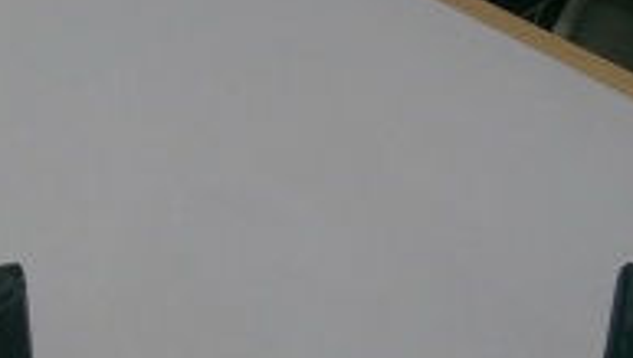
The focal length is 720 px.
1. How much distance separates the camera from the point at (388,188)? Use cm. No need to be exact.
27
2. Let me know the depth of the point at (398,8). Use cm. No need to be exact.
41
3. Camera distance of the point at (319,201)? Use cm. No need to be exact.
25
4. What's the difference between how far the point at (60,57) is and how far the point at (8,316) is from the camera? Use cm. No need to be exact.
19
